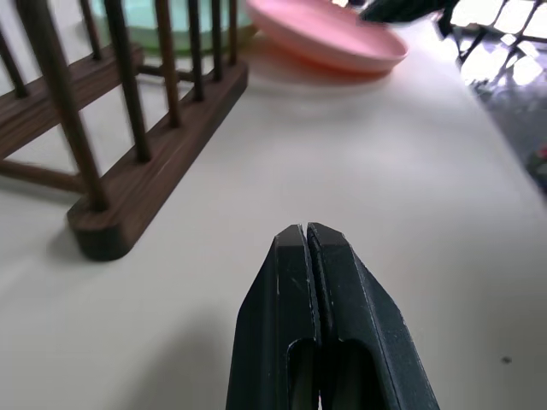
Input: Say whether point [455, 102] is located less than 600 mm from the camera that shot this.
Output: Yes
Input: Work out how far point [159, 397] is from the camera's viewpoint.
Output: Approximately 107 mm.
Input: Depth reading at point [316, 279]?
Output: It's about 71 mm away.
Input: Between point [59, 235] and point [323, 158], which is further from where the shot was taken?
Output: That would be point [323, 158].
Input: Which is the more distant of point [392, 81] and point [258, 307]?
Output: Point [392, 81], I'd say.
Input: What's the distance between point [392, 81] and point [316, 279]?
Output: Approximately 338 mm.
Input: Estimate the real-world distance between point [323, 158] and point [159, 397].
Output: Approximately 168 mm.
